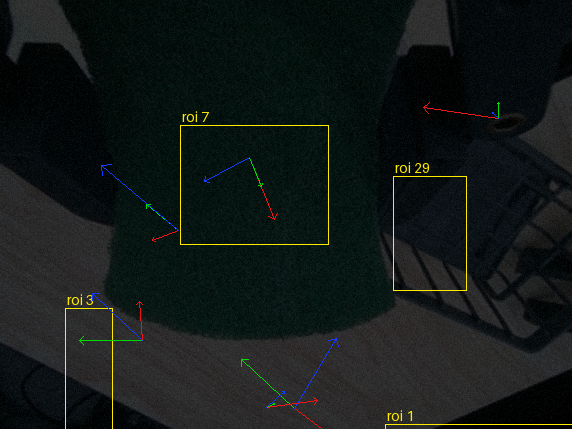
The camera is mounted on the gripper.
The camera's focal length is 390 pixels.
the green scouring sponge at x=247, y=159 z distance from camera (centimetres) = 8
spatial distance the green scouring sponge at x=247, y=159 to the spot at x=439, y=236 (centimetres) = 21
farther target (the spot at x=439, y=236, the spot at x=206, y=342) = spot at x=206, y=342
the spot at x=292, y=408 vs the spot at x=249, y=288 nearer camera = spot at x=249, y=288
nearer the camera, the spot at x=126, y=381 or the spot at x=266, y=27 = spot at x=266, y=27
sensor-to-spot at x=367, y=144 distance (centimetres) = 8
